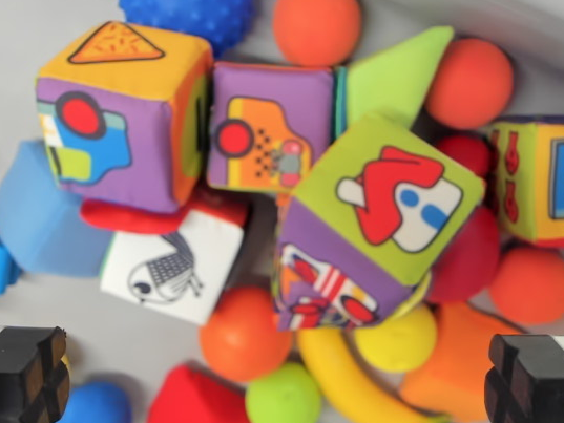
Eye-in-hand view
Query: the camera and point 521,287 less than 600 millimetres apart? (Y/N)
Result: Y.
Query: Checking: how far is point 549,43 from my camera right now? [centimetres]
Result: Approx. 32.9 centimetres.
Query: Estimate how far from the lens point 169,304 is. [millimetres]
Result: Approx. 366 millimetres.
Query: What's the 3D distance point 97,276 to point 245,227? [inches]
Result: Approx. 5.7 inches.
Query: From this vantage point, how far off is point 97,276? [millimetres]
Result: Approx. 434 millimetres.
